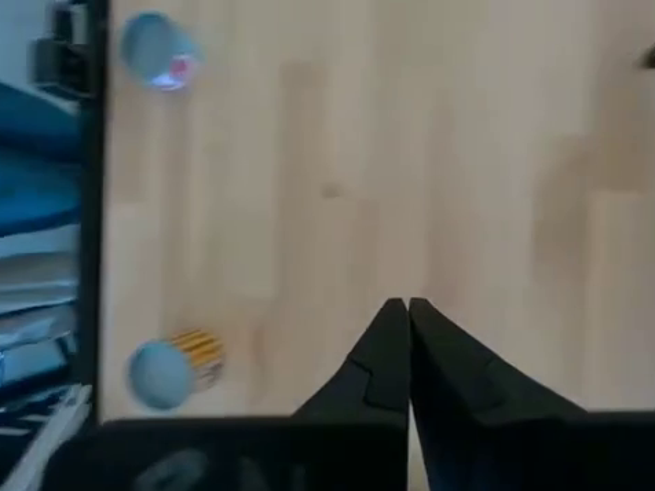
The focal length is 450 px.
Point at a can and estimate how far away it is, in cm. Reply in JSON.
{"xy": [157, 47], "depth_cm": 42.5}
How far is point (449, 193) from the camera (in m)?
0.40
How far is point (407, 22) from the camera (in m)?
0.41
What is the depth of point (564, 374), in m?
0.38
